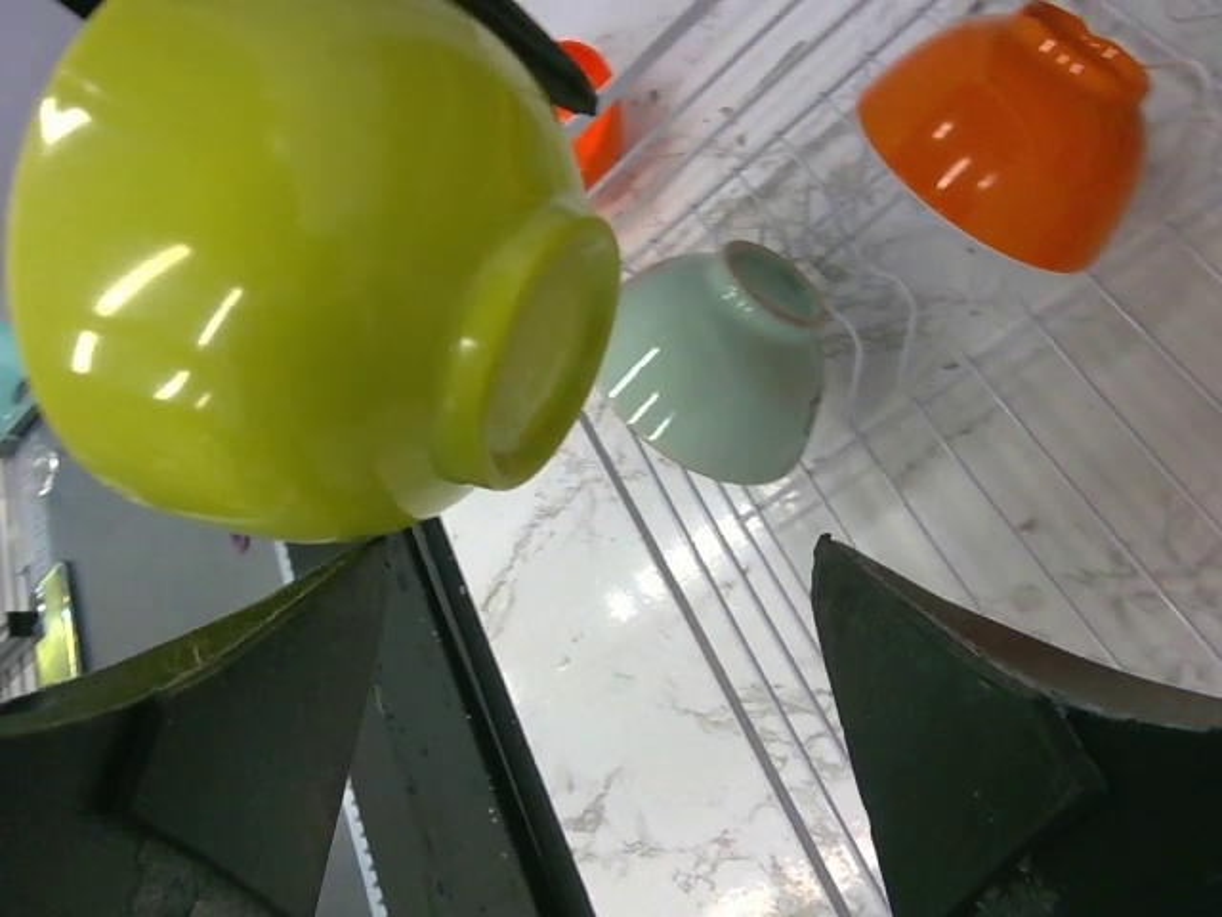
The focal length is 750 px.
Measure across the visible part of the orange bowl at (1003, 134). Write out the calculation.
True size ≈ 10.3 cm
Edge pixels: (911, 50), (1130, 199)
Size in the image = √((1130 - 911)² + (199 - 50)²) = 265 px
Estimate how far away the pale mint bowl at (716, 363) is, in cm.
32.6
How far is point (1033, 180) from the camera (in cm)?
25.6
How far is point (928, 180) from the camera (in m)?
0.273
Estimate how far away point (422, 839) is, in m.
0.474
